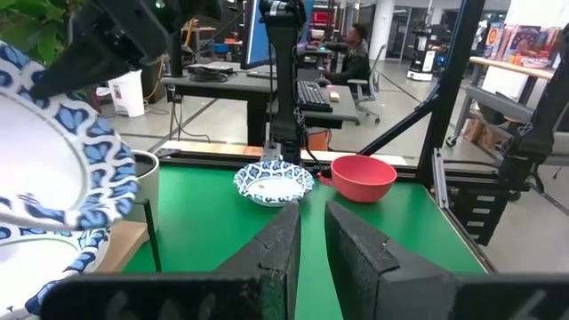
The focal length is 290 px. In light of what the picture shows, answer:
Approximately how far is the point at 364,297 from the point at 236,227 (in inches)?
21.11

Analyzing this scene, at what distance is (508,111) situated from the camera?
264.0cm

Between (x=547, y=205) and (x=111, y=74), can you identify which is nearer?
(x=111, y=74)

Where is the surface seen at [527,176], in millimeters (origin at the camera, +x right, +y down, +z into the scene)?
(646, 36, 764)

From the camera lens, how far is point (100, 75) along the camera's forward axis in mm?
266

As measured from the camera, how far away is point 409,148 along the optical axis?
2971mm

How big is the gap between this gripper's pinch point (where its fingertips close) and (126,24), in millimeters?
211

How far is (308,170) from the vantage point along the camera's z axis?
810 millimetres

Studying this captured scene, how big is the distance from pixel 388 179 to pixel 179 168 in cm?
55.0

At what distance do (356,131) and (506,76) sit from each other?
1.613 metres

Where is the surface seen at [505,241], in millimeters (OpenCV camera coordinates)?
(1564, 560, 2039)

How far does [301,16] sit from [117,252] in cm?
50.7

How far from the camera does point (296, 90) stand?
678 millimetres

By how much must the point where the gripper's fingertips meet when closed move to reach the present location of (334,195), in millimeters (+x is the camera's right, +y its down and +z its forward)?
(108, 60, 603)

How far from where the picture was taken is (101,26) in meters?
0.245

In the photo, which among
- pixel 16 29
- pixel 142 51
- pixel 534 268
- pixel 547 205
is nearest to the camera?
pixel 142 51

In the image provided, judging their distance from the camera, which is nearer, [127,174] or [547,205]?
[127,174]

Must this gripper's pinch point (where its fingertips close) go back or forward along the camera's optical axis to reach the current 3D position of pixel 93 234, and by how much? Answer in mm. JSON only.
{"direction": "forward", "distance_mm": 137}

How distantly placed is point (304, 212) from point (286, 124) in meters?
0.215

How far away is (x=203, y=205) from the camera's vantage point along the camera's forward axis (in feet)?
2.098

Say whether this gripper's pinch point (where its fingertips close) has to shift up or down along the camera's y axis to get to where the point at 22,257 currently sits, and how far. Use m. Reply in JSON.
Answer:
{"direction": "down", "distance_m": 0.068}

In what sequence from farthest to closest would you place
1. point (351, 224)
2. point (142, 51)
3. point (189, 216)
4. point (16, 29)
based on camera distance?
point (189, 216) → point (16, 29) → point (142, 51) → point (351, 224)

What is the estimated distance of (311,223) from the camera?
1.972 ft

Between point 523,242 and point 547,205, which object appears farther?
point 547,205

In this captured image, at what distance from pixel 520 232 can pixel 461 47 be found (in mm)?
2175

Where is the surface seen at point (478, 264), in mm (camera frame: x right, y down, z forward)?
(353, 187, 524)

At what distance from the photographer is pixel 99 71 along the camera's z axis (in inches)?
10.41
